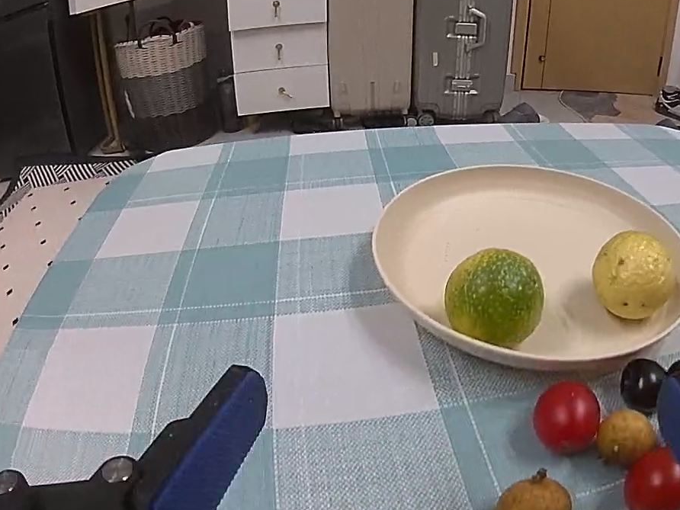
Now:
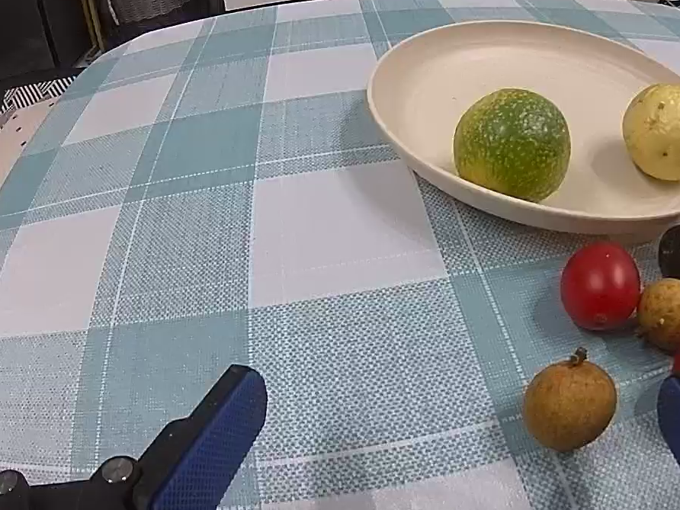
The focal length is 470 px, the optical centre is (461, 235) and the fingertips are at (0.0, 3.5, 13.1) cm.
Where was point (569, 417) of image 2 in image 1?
out of view
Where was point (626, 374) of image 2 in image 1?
[587, 486]
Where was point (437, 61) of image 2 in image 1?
[435, 208]
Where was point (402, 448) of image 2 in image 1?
out of view
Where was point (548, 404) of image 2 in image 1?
out of view
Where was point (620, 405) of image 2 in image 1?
out of view
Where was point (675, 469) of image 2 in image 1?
out of view
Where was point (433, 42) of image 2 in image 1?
[431, 190]
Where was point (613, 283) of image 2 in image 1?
[575, 416]
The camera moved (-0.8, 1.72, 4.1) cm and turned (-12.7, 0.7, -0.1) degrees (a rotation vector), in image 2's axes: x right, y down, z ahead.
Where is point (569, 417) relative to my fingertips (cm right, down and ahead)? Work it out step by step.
Same point in image 1: out of view, so can't triangulate
Depth ~ 12.3 cm
Right of the camera ~ 3.1 cm
Down from the camera ~ 5.1 cm
Offset = (right, down, depth) - fingertips = (3.1, 5.1, 12.3) - (0.0, 3.5, 13.1) = (3.1, 1.6, -0.8) cm
Between the fingers? maybe
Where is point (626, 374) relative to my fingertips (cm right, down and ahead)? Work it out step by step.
Same point in image 1: (587, 486)
Lens distortion: too large to triangulate
Depth ~ 16.0 cm
Right of the camera ~ 6.1 cm
Down from the camera ~ 5.1 cm
Offset = (right, down, depth) - fingertips = (6.1, 5.1, 16.0) - (0.0, 3.5, 13.1) = (6.1, 1.6, 2.9) cm
Between the fingers? no
